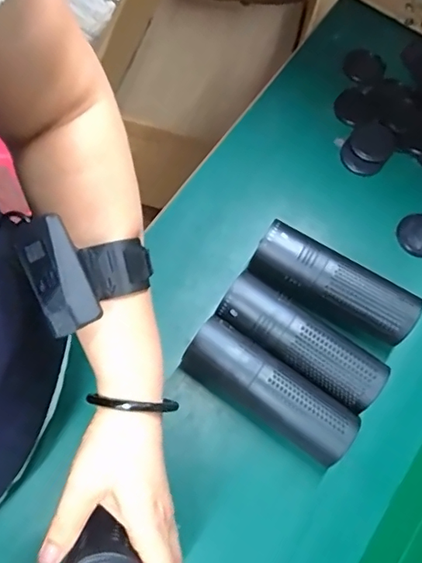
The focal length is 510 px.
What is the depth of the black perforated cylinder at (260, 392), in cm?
47.7
